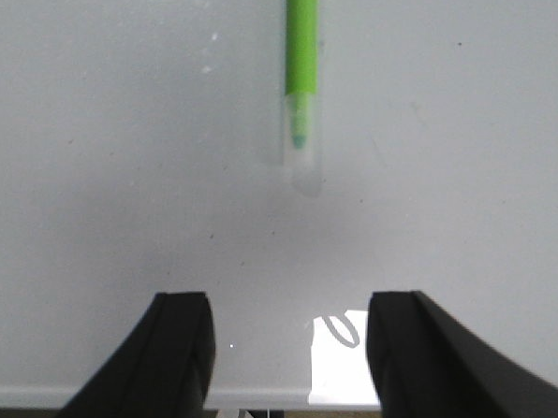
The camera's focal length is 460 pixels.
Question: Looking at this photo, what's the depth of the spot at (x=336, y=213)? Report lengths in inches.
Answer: roughly 9.4 in

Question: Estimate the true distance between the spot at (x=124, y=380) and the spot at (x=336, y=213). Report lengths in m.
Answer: roughly 0.168 m

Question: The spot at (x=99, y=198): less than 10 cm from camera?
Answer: nope

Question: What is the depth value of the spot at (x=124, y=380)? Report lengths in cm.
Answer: roughly 8.2 cm

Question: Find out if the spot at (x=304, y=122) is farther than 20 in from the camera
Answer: nope

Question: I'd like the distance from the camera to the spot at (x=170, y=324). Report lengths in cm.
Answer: roughly 9.8 cm

